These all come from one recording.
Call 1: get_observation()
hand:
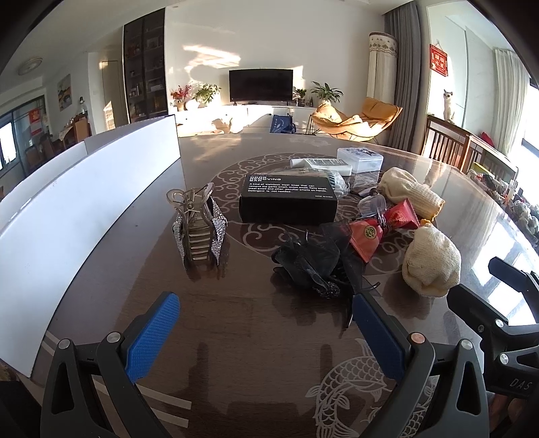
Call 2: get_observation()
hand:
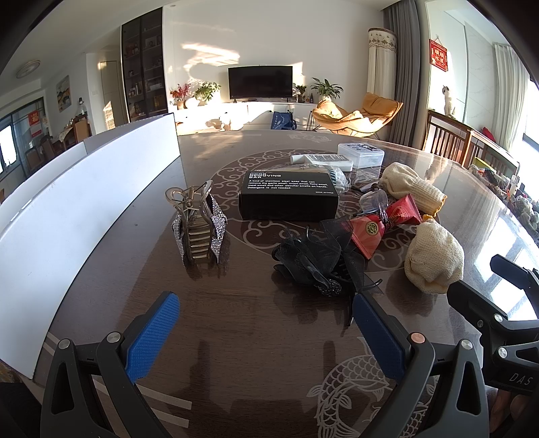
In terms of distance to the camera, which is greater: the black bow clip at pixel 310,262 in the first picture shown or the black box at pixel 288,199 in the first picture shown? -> That would be the black box.
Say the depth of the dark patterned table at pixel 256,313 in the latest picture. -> About 14.9 centimeters.
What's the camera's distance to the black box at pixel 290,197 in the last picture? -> Around 21.4 centimeters.
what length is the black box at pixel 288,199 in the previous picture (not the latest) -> Approximately 10.6 centimeters.
